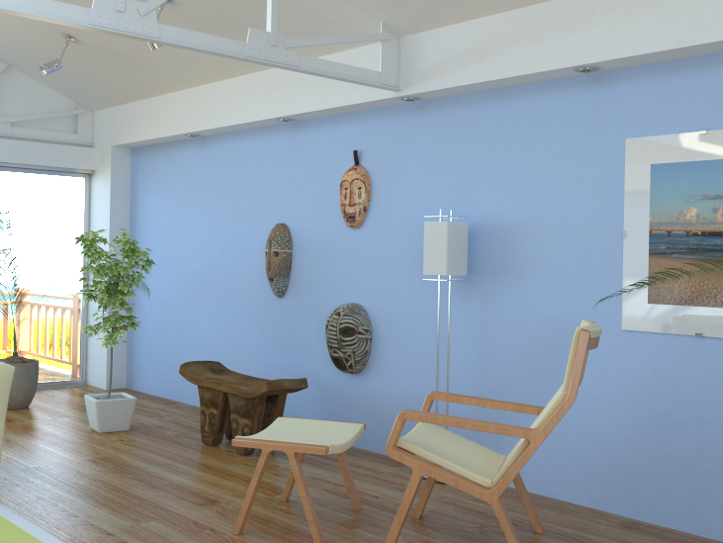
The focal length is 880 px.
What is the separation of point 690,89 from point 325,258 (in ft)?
8.77

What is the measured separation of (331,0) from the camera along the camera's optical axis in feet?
16.5

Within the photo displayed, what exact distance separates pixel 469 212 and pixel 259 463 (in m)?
2.01

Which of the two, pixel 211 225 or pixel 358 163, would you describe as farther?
pixel 211 225

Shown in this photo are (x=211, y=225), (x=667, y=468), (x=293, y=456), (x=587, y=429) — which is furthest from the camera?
(x=211, y=225)

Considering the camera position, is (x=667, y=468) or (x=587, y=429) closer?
(x=667, y=468)

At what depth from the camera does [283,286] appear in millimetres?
6255

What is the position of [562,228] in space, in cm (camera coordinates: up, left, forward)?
(22, -104, 462)

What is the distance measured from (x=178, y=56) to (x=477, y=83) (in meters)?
2.57

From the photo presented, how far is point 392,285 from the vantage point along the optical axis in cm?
552

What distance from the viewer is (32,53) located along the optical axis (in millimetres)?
7120

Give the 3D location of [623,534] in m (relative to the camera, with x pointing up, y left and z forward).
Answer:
(-1.20, -1.19, 4.07)

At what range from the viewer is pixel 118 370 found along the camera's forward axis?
7920 mm

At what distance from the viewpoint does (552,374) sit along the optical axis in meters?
4.66

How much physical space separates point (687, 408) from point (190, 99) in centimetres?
443

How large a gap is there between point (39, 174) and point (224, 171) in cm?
205

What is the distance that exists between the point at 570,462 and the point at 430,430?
936mm

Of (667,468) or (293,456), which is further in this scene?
(667,468)

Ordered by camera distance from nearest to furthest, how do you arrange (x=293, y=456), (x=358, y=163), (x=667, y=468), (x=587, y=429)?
(x=293, y=456)
(x=667, y=468)
(x=587, y=429)
(x=358, y=163)

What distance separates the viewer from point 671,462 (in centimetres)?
419

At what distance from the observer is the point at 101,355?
312 inches

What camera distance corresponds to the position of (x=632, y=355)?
170 inches

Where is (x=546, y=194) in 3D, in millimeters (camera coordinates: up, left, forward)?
(410, -979, 4690)
